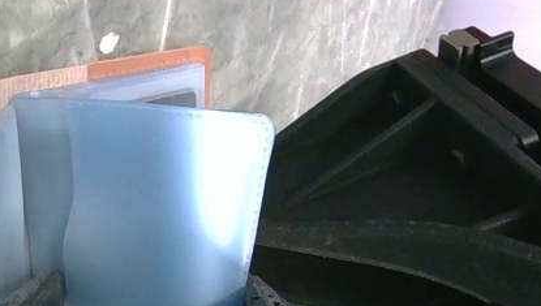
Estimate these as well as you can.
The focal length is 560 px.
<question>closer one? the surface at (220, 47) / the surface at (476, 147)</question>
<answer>the surface at (476, 147)</answer>
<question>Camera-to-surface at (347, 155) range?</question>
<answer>17 cm</answer>
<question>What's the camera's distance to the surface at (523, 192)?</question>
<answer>14 cm</answer>
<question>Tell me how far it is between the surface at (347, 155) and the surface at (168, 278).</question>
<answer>7 cm</answer>
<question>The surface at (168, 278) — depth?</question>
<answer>12 cm</answer>
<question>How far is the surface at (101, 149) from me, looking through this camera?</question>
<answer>12 cm</answer>
